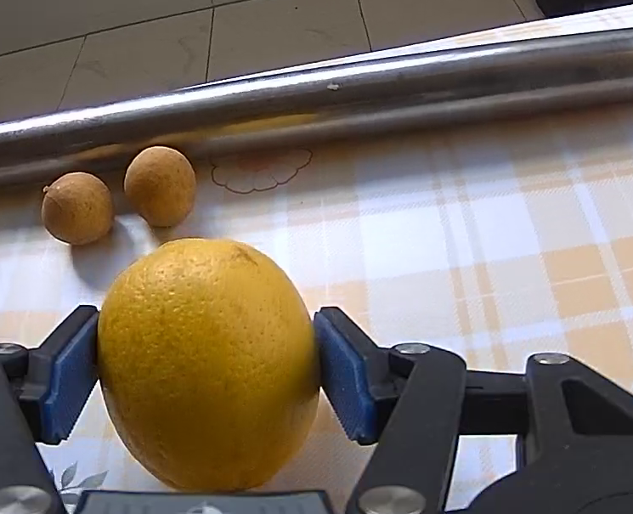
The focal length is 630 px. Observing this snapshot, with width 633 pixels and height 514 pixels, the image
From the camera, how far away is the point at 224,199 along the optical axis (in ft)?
0.743

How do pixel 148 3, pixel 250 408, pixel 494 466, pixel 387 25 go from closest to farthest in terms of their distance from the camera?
pixel 250 408 → pixel 494 466 → pixel 387 25 → pixel 148 3

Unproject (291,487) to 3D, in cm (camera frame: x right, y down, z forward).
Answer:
(-0.5, 5.9, 15.6)

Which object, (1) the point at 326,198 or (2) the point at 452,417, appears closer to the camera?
(2) the point at 452,417

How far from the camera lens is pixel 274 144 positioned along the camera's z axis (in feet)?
0.760

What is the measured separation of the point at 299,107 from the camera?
22.5cm

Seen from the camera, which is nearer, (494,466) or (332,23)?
(494,466)

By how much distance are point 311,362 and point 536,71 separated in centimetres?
15.1

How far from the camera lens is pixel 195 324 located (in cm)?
11.4

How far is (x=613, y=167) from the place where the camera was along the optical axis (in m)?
0.206

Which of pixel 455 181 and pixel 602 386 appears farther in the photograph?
pixel 455 181

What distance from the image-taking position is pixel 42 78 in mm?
1191

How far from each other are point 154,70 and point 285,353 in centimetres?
112.8

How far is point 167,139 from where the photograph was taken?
22.8 cm

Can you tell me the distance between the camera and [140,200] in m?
0.213

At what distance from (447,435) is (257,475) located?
0.056 metres

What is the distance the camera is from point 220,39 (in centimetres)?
116.0

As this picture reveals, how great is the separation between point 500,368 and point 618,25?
189mm

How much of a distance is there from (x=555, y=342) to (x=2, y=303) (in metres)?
0.185

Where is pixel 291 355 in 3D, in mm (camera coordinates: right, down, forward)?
(-4, 19, 120)

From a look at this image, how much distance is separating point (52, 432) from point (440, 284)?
0.129 meters

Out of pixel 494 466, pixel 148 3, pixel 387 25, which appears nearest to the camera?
pixel 494 466

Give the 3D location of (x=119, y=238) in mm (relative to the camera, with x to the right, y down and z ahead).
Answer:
(-71, -6, 222)
